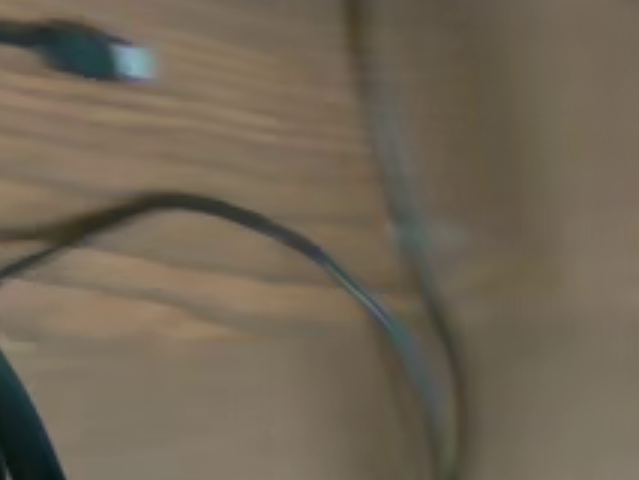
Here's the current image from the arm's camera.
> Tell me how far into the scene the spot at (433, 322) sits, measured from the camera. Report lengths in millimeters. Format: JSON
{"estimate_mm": 516}
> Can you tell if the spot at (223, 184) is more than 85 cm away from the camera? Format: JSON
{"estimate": false}
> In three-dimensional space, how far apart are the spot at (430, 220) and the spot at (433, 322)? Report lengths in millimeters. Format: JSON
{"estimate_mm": 51}
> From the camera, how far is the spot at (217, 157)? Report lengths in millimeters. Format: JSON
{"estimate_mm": 387}
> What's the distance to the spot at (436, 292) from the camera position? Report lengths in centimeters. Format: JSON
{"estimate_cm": 51.7}
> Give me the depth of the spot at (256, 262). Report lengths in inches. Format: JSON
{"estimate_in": 16.0}
